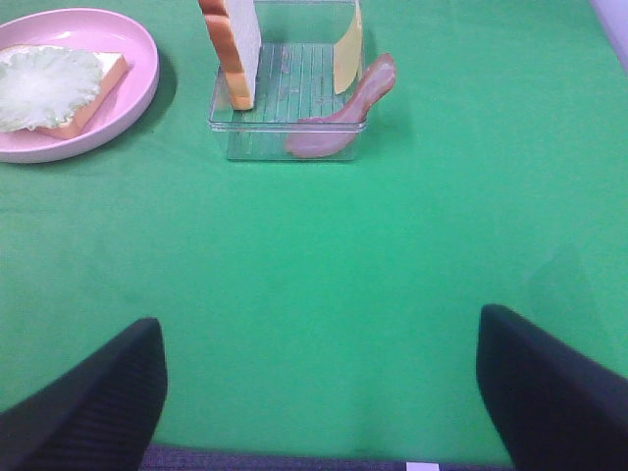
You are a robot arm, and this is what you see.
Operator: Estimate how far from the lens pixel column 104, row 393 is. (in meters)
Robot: 0.088 meters
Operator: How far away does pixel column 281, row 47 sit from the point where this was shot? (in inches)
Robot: 20.9 inches
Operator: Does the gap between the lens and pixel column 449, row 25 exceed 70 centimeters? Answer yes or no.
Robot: no
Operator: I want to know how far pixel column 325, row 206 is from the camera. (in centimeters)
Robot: 40.3 centimeters
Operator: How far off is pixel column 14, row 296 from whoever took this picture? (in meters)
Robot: 0.360 meters
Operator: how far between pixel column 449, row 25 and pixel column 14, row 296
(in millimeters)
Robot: 492 millimeters
